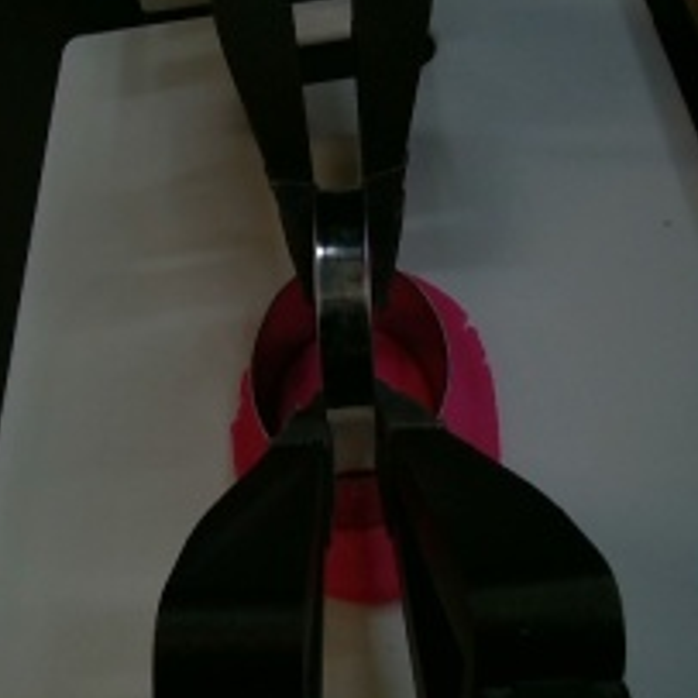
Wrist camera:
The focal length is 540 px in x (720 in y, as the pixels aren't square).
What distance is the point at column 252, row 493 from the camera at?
0.10 m

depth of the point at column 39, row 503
0.23 m

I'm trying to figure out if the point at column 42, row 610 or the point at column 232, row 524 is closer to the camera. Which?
The point at column 232, row 524

